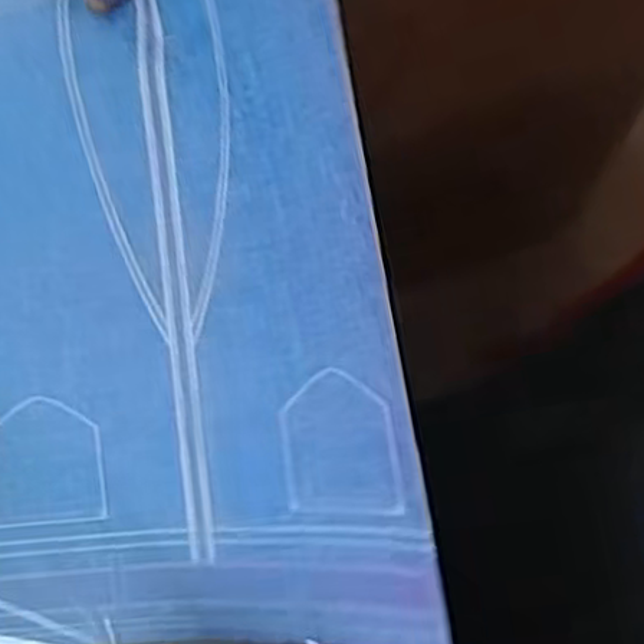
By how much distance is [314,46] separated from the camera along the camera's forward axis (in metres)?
0.347

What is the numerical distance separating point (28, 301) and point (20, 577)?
11.6cm

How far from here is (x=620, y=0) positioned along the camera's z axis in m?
0.979

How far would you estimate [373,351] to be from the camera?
353mm

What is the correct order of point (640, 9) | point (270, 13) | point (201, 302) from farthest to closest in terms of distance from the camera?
point (640, 9), point (201, 302), point (270, 13)

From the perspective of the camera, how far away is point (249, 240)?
391 mm

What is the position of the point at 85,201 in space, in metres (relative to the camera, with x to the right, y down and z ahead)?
(-0.099, -0.050, 0.417)

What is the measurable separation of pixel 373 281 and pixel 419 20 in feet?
1.921

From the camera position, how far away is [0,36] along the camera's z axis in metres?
0.426

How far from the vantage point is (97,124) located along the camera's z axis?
41.6cm

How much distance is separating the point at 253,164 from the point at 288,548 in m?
0.149

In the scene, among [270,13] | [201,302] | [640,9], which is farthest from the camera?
[640,9]

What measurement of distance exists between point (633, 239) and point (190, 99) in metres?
1.551

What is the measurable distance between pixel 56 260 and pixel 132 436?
0.081 m

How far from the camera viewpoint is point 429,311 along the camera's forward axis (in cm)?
150.1

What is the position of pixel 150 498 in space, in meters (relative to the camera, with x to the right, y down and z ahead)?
(-0.071, 0.073, 0.411)

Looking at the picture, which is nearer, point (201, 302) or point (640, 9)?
point (201, 302)

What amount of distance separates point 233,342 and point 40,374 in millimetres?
88

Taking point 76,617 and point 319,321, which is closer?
point 319,321

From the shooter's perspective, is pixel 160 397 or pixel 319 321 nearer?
pixel 319 321

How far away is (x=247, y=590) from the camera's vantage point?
1.307 feet

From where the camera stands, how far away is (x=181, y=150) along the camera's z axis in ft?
1.336

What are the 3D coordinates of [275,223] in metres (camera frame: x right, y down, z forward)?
(-0.018, -0.037, 0.383)
